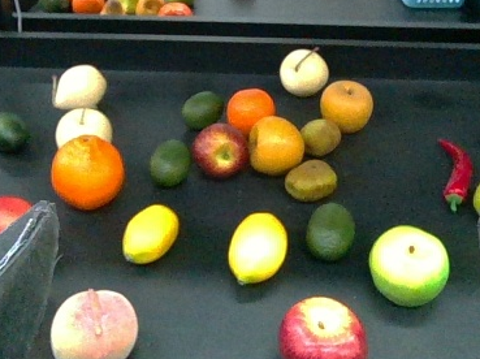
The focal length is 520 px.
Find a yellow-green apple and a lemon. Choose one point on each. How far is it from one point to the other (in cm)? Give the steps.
Yellow-green apple: pixel (407, 265), depth ~ 55.6 cm
Lemon: pixel (258, 246), depth ~ 58.5 cm
Difference in the image plane ~ 16.0 cm
Depth difference = 58.5 - 55.6 = 2.9 cm
Distance = sqrt(difference in the image plane**2 + depth difference**2) = sqrt(16.0**2 + 2.9**2) = 16.3 cm
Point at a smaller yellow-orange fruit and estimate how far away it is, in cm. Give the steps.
Location: (151, 234)
Edges: (125, 259), (174, 210)
Span in the image = sqrt((174 - 125)**2 + (259 - 210)**2) = 69 px
Real span ~ 8.2 cm
Distance = focal length * real span / span in the image = 520 * 8.2 / 69 = 61.8 cm
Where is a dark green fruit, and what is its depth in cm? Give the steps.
Location: (329, 232)
Edges: (325, 261), (336, 203)
Span in the image = sqrt((336 - 325)**2 + (261 - 203)**2) = 59 px
Real span ~ 7.2 cm
Distance = focal length * real span / span in the image = 520 * 7.2 / 59 = 63.5 cm
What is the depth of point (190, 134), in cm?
86.8
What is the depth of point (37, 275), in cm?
9.1
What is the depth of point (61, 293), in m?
0.588
